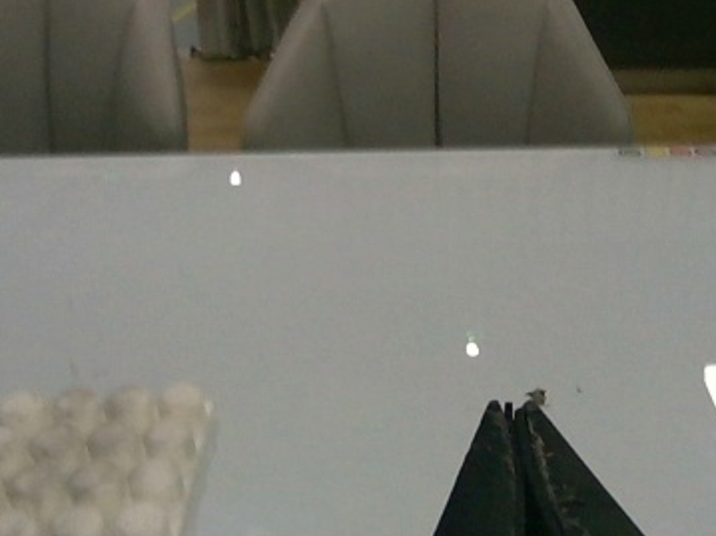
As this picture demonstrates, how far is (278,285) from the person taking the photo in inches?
26.24

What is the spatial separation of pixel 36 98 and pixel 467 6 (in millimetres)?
577

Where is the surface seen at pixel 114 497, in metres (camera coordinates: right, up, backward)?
(-0.125, -0.118, -0.424)

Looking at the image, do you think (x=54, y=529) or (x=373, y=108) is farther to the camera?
(x=373, y=108)

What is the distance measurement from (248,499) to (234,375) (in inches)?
4.69

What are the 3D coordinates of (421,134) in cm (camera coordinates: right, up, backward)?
(8.3, 17.1, -100.9)

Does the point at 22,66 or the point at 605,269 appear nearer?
the point at 605,269

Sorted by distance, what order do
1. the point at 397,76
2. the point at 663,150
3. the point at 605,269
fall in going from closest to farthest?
1. the point at 605,269
2. the point at 663,150
3. the point at 397,76

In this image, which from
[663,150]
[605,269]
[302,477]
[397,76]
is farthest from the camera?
[397,76]

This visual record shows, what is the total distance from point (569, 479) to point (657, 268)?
0.62 metres

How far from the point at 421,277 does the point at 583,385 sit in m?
0.18

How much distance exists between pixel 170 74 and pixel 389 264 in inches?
18.88

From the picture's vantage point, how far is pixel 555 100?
0.95 m

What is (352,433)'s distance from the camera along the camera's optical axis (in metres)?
0.50

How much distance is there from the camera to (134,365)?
1.893ft

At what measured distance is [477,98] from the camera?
0.99 metres

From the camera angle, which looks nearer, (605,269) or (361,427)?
(361,427)

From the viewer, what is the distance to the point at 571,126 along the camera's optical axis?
944 millimetres

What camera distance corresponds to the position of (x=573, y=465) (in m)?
0.09

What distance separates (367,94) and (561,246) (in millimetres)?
404

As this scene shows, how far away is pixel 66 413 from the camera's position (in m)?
0.48

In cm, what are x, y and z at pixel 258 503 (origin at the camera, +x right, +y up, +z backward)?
(-5.5, -13.2, -45.4)

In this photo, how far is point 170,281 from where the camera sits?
683 mm
